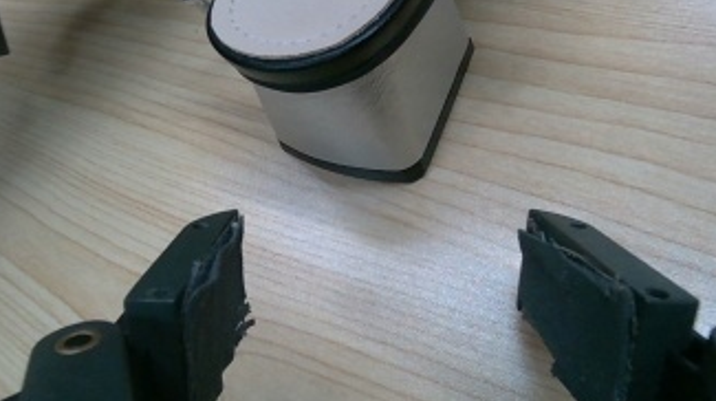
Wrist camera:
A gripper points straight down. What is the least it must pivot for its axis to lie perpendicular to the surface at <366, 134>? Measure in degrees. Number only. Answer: 88
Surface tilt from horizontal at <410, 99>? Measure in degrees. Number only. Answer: 82
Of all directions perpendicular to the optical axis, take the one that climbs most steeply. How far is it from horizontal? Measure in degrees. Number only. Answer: 32
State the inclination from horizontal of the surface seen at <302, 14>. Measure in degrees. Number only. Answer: 3
